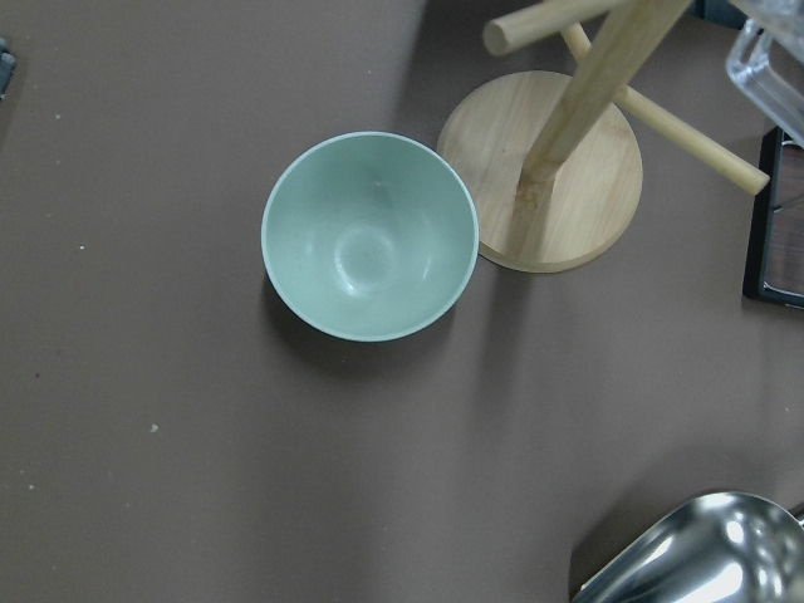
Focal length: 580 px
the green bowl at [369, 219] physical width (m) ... 0.13
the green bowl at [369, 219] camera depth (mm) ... 406
